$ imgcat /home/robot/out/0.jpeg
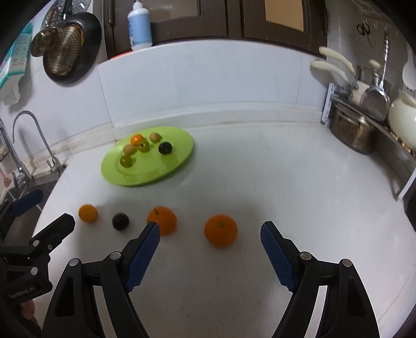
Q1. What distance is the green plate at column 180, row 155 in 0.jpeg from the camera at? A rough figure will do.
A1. 0.32 metres

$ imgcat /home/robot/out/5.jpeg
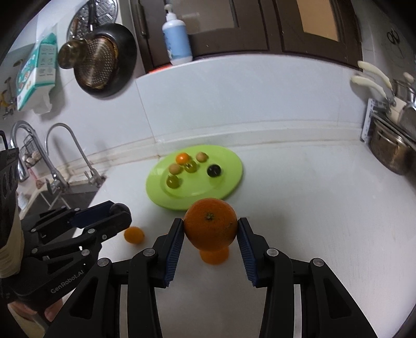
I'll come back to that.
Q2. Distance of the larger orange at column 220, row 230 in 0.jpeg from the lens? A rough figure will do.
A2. 0.18 metres

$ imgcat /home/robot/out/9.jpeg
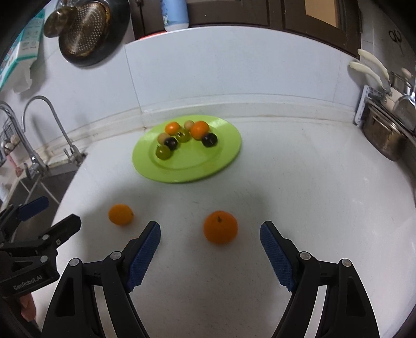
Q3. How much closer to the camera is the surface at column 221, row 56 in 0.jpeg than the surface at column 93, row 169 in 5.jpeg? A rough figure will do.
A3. 0.10 metres

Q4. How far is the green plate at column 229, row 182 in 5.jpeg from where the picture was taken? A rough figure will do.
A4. 0.31 metres

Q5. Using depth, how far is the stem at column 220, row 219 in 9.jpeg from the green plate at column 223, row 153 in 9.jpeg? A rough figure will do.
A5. 0.14 metres

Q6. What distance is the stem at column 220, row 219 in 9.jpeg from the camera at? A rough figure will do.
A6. 0.17 metres

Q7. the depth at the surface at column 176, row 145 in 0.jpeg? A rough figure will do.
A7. 0.36 metres

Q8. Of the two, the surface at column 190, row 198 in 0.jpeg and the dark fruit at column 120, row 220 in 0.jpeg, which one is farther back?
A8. The surface at column 190, row 198 in 0.jpeg

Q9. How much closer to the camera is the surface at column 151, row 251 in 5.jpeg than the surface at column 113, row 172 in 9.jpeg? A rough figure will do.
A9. 0.22 metres

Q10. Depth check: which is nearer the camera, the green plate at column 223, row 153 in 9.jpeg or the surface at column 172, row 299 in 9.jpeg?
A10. The surface at column 172, row 299 in 9.jpeg

